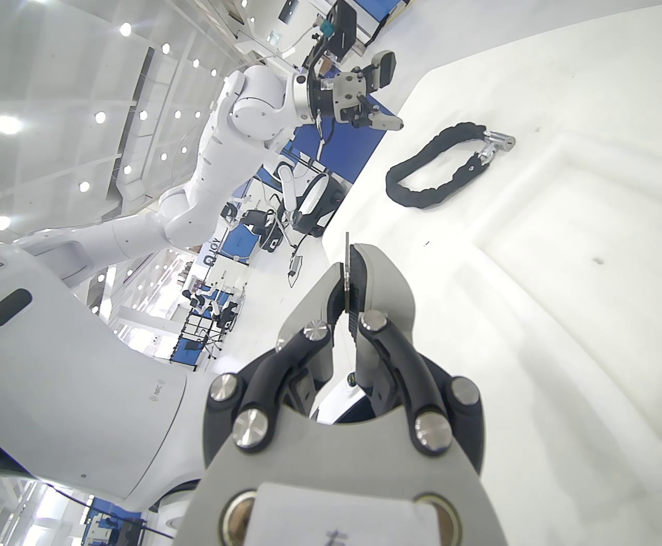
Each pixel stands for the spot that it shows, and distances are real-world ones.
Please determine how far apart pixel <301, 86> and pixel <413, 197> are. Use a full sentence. The segment joining pixel <301, 86> and pixel <413, 197> has a length of 264 millimeters.
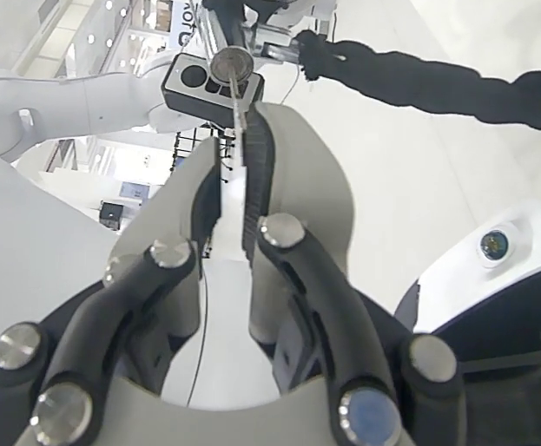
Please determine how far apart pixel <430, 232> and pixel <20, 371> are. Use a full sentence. The segment joining pixel <430, 232> and pixel <20, 371> has a length of 1541 millimeters.
